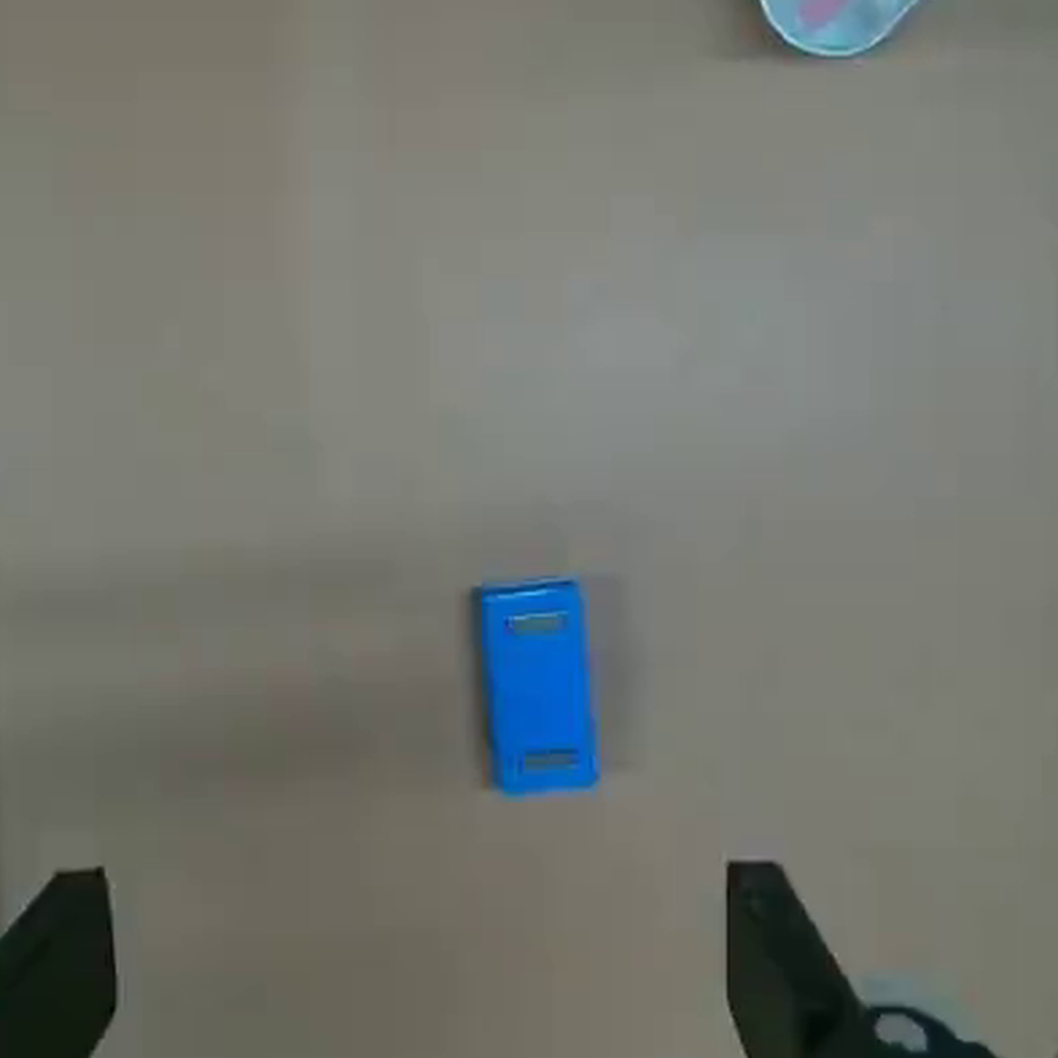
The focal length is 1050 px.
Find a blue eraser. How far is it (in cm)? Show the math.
Location: (526, 620)
Opposite edges: (527, 582), (546, 791)
Span in the image = sqrt((546 - 527)^2 + (791 - 582)^2) = 210 px
Real span: about 10.9 cm
Distance = focal length * real span / span in the image = 1050 * 10.9 / 210 = 54.5 cm
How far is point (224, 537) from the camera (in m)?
0.567
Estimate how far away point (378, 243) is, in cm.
55.7
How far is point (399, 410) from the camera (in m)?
0.562
